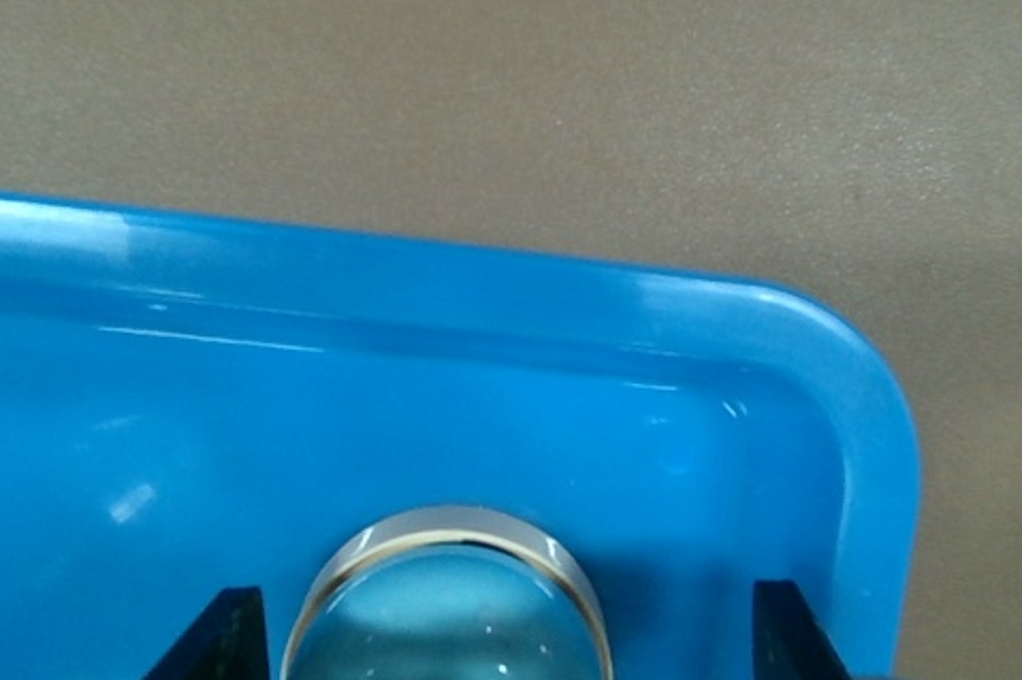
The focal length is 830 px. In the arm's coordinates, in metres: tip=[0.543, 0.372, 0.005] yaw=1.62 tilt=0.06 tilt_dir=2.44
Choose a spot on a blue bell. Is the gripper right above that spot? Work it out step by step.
Blue bell: at (449, 657)
Going straight down, the gripper lands at: (509, 597)
Offset right in the picture ~ -0.009 m
Offset up in the picture ~ 0.003 m
Picture right, in the arm's axes = (cos(yaw), sin(yaw)) = (cos(1.62), sin(1.62)) = (-0.049, 0.999)
Picture up, in the arm's axes = (-sin(yaw), cos(yaw)) = (-0.999, -0.049)
Move = offset right * picture right + offset up * picture up = -0.009 * (-0.049, 0.999) + 0.003 * (-0.999, -0.049) = (-0.003, -0.009) m
Goal = tip + move = (0.543, 0.372) + (-0.003, -0.009) = (0.540, 0.363) m
Length of the move = sqrt((-0.003)**2 + (-0.009)**2) = 0.009 m
Lined up (within 0.02 m)? 0.009 < 0.02, so yes
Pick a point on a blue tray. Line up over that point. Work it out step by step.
Blue tray: at (816, 401)
Going straight down, the gripper lands at: (509, 597)
Offset right in the picture ~ 0.054 m
Offset up in the picture ~ 0.043 m
Picture right, in the arm's axes = (cos(yaw), sin(yaw)) = (cos(1.62), sin(1.62)) = (-0.049, 0.999)
Picture up, in the arm's axes = (-sin(yaw), cos(yaw)) = (-0.999, -0.049)
Move = offset right * picture right + offset up * picture up = 0.054 * (-0.049, 0.999) + 0.043 * (-0.999, -0.049) = (-0.046, 0.052) m
Goal = tip + move = (0.543, 0.372) + (-0.046, 0.052) = (0.497, 0.424) m
Length of the move = sqrt((-0.046)**2 + 0.052**2) = 0.069 m
Lined up before moving (within 0.02 m)? 0.069 >= 0.02, so no
